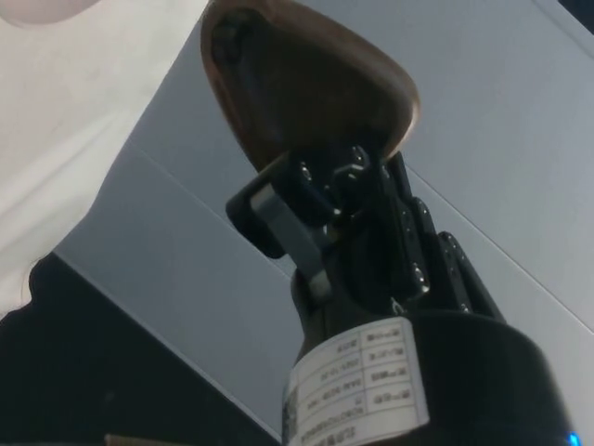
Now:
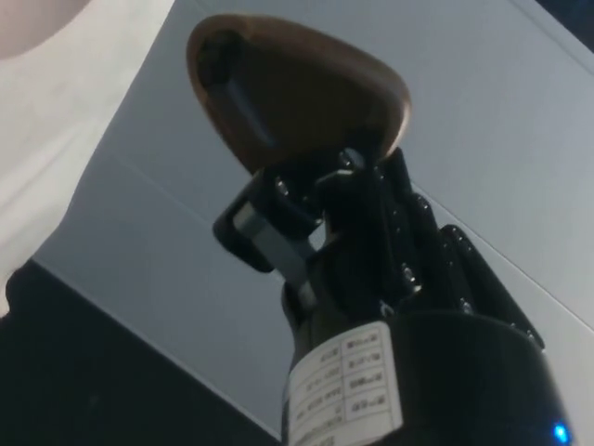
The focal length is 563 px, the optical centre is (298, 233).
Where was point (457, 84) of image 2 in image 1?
[490, 95]
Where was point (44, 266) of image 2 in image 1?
[68, 260]
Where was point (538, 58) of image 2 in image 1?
[576, 72]
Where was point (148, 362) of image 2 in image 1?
[165, 362]
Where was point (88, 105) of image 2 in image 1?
[121, 95]
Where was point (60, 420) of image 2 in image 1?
[75, 414]
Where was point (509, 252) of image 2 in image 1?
[536, 270]
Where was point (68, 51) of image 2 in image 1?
[104, 37]
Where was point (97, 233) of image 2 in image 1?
[122, 230]
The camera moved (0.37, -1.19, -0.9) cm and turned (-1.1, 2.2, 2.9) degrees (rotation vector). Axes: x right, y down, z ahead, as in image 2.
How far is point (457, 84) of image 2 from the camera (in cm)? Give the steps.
In image 1: (490, 95)
Lens distortion: small
Without the rotation = (490, 95) rotated by (1.1, -2.2, -2.9) degrees = (460, 76)
Parallax in y = 76 − 84 = -8 px, too small to triangulate
Depth ≈ 109.3 cm
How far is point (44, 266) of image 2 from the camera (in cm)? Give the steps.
In image 1: (68, 260)
Lens distortion: small
Without the rotation = (68, 260) rotated by (1.1, -2.2, -2.9) degrees = (44, 262)
Parallax in y = 262 − 266 = -4 px, too small to triangulate
Depth ≈ 140.5 cm
